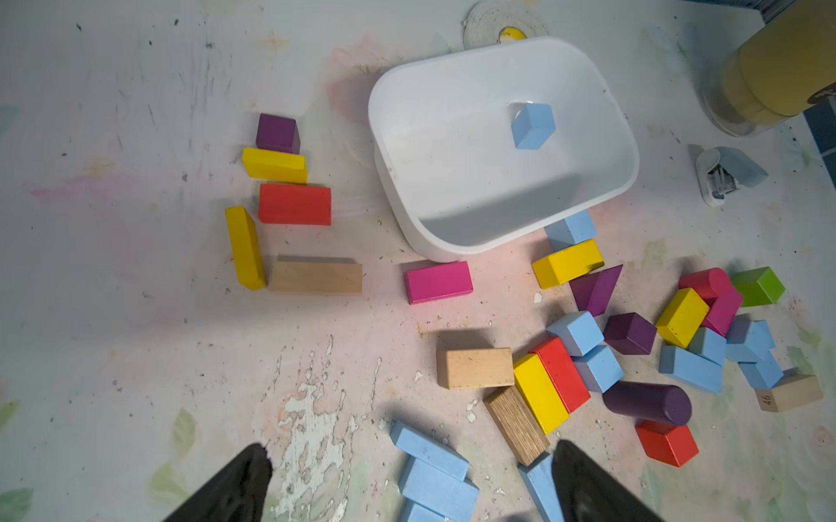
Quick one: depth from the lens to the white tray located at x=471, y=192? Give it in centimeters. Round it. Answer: 31 cm.
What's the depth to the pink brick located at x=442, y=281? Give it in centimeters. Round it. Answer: 27 cm.
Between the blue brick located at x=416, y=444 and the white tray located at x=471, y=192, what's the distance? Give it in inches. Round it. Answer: 9 in.
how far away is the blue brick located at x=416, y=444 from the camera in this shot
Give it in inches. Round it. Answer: 9 in.
